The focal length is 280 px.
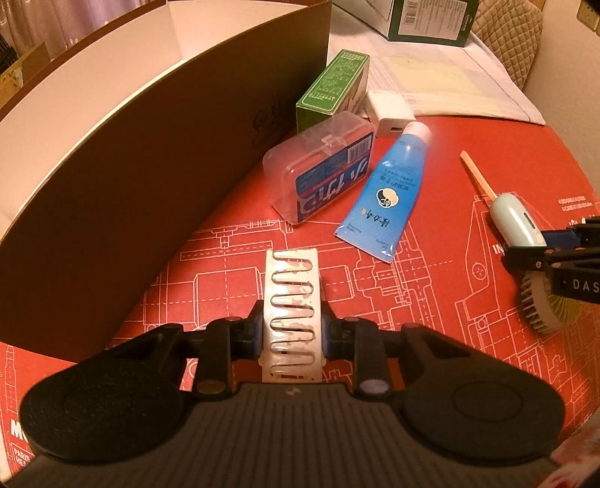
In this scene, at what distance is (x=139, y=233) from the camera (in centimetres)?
15.0

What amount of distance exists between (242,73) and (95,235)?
13.0 cm

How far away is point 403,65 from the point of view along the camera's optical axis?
0.33m

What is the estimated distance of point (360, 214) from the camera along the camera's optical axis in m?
0.21

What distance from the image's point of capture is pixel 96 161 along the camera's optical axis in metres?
0.10

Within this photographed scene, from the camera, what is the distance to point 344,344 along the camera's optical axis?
3.89 inches

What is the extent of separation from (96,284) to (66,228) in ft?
0.15

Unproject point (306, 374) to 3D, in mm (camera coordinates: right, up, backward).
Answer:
(5, -62, -116)

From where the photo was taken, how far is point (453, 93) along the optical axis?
300 mm

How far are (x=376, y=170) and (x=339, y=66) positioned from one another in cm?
10.6

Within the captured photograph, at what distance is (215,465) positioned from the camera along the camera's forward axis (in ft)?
0.12

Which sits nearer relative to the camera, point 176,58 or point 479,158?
point 479,158

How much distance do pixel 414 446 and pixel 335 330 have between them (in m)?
0.07

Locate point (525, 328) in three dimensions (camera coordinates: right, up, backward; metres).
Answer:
(0.190, -0.074, -0.161)

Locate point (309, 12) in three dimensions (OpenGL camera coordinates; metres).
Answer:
(0.012, 0.178, -0.168)

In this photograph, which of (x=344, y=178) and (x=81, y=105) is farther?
(x=81, y=105)

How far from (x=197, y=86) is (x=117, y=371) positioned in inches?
5.49

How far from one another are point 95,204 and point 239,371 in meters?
0.12

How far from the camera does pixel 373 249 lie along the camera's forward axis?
19.6 centimetres

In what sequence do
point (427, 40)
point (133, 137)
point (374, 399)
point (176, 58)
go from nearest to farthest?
point (374, 399), point (133, 137), point (176, 58), point (427, 40)

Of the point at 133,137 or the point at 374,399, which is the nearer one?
the point at 374,399

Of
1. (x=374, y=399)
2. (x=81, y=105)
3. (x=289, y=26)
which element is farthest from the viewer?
(x=81, y=105)

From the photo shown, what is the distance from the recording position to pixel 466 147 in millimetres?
254
